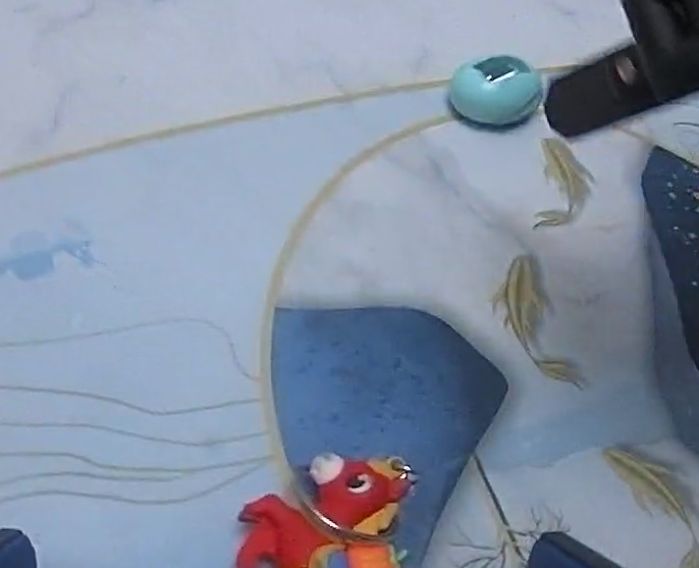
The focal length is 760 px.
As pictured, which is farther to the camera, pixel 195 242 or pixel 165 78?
pixel 165 78

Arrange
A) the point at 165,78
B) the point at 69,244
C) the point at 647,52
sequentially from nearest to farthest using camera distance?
the point at 647,52 < the point at 69,244 < the point at 165,78

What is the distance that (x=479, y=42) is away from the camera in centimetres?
32.1

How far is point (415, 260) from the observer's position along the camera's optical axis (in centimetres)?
23.7

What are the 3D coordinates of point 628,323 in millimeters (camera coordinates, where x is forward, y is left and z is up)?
(239, -92, -12)

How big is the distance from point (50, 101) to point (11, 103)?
0.049 feet

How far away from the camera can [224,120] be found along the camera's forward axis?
0.262 m

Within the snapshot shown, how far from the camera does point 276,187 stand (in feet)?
0.808

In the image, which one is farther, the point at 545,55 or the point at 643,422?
the point at 545,55

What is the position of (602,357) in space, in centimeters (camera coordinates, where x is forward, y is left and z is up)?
(22.8, -7.9, -2.2)

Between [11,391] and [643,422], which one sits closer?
[11,391]

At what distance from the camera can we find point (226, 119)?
0.861 feet

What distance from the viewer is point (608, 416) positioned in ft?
0.708

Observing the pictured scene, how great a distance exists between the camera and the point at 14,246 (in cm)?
21.5

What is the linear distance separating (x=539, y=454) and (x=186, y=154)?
148 mm

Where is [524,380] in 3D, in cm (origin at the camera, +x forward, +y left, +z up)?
(21.8, -5.1, -2.8)

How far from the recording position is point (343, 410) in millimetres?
202

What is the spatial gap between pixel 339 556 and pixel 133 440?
62mm

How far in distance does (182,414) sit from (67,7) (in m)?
0.198

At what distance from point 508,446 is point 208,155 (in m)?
0.135

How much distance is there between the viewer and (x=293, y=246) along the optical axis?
0.762 ft

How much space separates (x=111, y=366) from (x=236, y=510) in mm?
53

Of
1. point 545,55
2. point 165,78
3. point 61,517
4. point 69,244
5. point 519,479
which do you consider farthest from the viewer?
point 545,55
